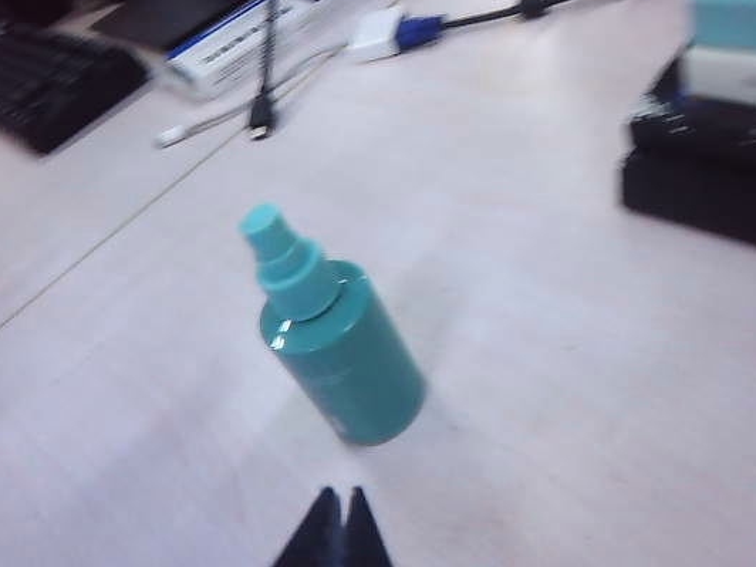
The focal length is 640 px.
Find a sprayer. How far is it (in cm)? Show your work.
Pixel: (333, 351)
Opposite edges: (279, 359), (371, 285)
Apparent size = √((371 − 279)² + (359 − 285)²) = 118 px
Physical size ≈ 4.4 cm
Distance = focal length × physical size ÷ apparent size = 640 × 4.4 ÷ 118 = 23.9 cm
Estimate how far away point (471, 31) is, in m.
0.520
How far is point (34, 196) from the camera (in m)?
0.565
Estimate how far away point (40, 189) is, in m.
0.573
